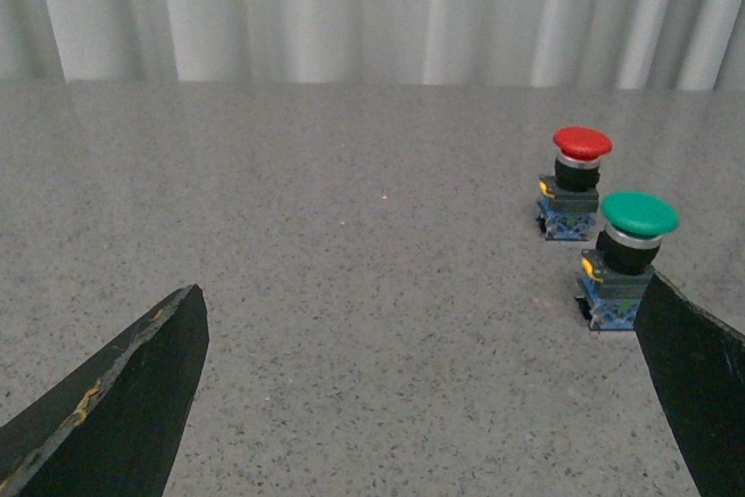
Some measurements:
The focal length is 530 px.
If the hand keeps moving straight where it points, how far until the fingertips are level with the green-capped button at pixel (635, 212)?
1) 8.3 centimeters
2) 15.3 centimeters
2)
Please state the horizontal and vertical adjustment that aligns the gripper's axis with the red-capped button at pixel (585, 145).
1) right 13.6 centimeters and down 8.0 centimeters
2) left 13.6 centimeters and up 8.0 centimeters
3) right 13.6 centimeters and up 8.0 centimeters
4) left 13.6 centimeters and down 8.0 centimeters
1)
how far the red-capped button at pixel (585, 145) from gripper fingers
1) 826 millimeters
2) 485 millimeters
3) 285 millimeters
3)
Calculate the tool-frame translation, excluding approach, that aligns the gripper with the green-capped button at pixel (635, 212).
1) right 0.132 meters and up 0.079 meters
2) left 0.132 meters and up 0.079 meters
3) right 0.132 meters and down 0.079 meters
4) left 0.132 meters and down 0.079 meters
3)
